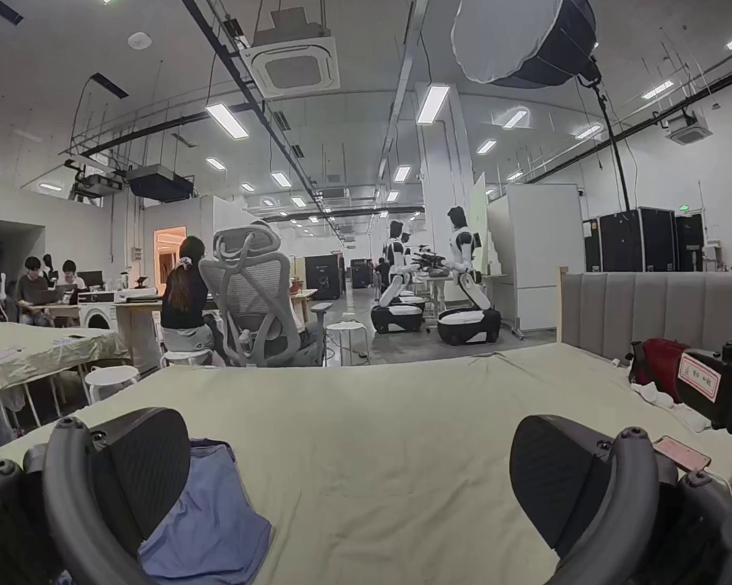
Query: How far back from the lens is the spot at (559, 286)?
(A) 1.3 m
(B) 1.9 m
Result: A
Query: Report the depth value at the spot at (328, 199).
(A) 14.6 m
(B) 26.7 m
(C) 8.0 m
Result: C
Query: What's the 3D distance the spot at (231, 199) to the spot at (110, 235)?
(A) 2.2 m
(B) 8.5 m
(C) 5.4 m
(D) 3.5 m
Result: D
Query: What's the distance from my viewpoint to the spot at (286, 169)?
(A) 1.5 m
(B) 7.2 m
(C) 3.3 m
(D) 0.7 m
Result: B
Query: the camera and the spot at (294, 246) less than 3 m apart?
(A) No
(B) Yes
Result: A
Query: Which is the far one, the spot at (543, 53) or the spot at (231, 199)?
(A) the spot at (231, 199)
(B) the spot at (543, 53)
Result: A
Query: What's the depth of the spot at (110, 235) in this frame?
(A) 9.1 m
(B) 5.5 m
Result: B
